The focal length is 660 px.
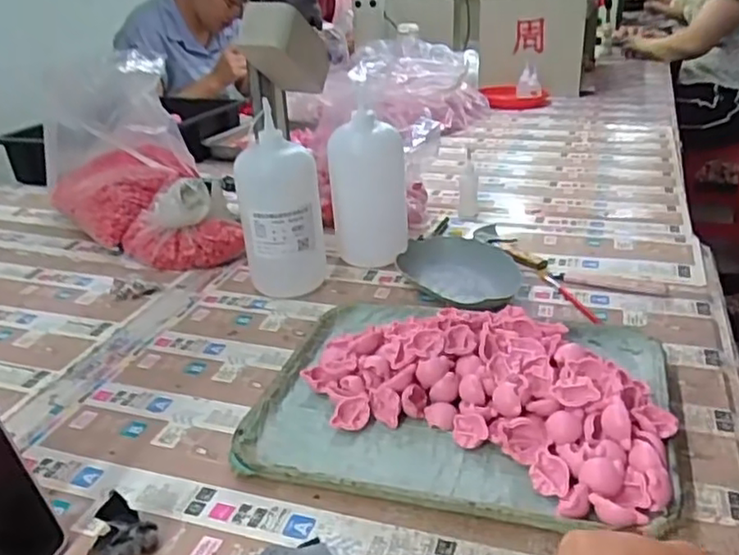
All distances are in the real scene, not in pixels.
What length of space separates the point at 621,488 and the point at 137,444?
1.285 feet

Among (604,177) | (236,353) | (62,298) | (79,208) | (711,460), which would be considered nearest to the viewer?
(711,460)

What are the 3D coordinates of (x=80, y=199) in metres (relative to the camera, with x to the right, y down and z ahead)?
(-0.404, -0.110, 0.928)

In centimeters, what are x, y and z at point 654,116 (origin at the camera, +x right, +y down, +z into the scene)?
(65.5, -36.8, 148.5)

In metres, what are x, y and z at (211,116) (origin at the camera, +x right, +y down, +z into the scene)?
(-0.330, -0.335, 1.374)

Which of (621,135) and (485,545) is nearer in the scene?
(485,545)

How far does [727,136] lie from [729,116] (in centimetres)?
8.1

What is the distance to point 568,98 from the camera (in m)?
1.659

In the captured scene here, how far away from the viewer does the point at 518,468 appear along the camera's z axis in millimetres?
503

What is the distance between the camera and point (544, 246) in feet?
2.748

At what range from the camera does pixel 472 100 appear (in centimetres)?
154.8

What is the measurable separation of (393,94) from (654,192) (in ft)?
2.061

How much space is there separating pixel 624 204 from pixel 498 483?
65.9cm

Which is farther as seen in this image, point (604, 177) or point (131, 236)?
point (604, 177)

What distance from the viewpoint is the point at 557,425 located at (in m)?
0.507

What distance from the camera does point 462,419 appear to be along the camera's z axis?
54.0cm

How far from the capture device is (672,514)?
438 millimetres

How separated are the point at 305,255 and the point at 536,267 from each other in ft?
0.904

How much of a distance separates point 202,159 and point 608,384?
1.021m

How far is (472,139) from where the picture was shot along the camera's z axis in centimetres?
141.5

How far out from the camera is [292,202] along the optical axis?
0.731 metres

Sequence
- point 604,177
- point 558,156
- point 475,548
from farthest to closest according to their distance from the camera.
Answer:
1. point 558,156
2. point 604,177
3. point 475,548

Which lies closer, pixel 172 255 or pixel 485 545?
pixel 485 545
